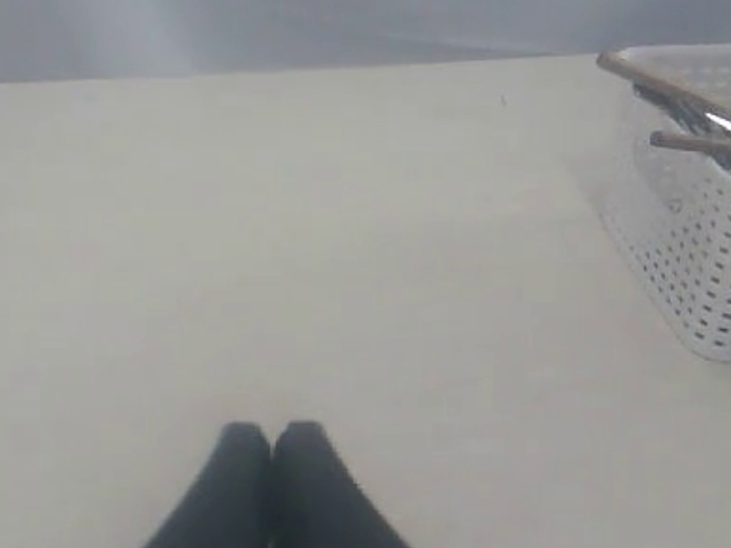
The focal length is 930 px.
Q1. Tell me how far into the scene pixel <74, 252> sits, measured from the camera. I need it in mm.
A1. about 470 millimetres

Q2. Could you work out the distance between pixel <442, 42> and pixel <74, 252>? I need it in mm.
A2. about 374 millimetres

Q3. In this image, is pixel <180, 462> over 600 millimetres away from the camera? Reply YES or NO.
A3. NO

